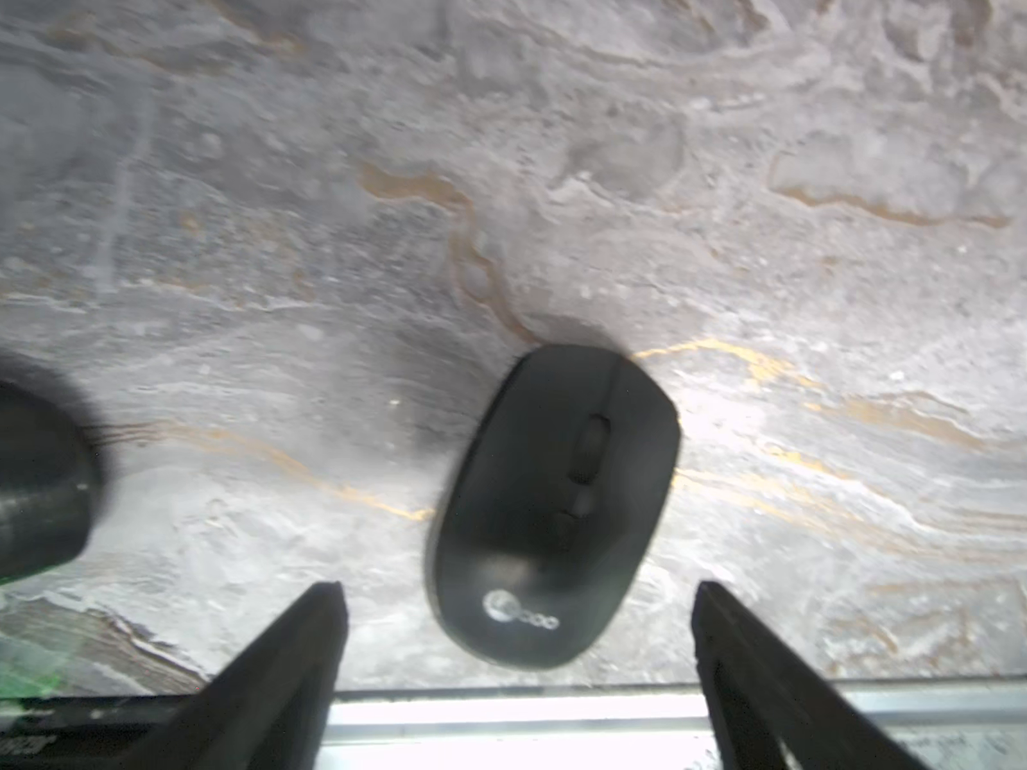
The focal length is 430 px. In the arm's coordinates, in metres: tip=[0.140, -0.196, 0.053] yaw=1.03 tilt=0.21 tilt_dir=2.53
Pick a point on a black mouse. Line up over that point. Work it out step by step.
Black mouse: pixel (559, 490)
Spot straight below the gripper: (520, 553)
Offset right in the image ≈ 0.010 m
Offset up in the image ≈ 0.016 m
Image right, in the arm's axes = (cos(yaw), sin(yaw)) = (cos(1.03), sin(1.03)) = (0.515, 0.857)
Image up, in the arm's axes = (-sin(yaw), cos(yaw)) = (-0.857, 0.515)
Move = offset right × image right + offset up × image up = 0.010 × (0.515, 0.857) + 0.016 × (-0.857, 0.515) = (-0.009, 0.017) m
Goal = tip + move = (0.140, -0.196) + (-0.009, 0.017) = (0.131, -0.179) m
Length of the move = √((-0.009)² + 0.017²) = 0.019 m
Already lined up (within 0.02 m)? 0.019 < 0.02, so yes
